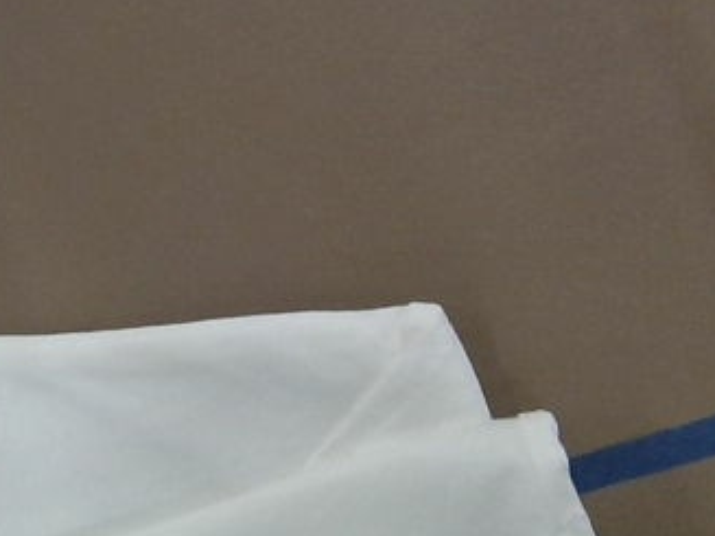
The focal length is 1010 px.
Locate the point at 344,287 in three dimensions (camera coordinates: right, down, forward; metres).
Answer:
(-0.004, 0.005, 0.273)

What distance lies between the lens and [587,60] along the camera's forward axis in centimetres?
26.3

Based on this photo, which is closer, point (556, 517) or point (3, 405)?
point (556, 517)

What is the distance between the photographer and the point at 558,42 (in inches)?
10.38

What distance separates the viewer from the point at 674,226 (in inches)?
10.34

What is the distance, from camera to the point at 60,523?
0.282 metres

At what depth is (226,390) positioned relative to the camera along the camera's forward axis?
10.87 inches

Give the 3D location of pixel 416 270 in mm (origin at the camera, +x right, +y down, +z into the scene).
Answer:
(15, 1, 271)

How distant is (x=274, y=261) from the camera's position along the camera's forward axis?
0.275 metres

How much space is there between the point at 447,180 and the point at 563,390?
0.062 m

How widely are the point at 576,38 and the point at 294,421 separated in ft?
0.406

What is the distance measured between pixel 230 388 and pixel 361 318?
0.135 ft

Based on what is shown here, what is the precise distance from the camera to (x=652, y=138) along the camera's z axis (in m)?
0.262

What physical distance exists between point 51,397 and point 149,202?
0.205 feet

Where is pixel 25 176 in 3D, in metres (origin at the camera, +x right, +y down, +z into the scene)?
(-0.095, -0.026, 0.282)

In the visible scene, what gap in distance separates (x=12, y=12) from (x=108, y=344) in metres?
0.099

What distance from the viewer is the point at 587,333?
0.266 meters

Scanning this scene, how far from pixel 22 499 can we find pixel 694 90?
21.2 cm

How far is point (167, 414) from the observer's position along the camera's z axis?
0.912 feet
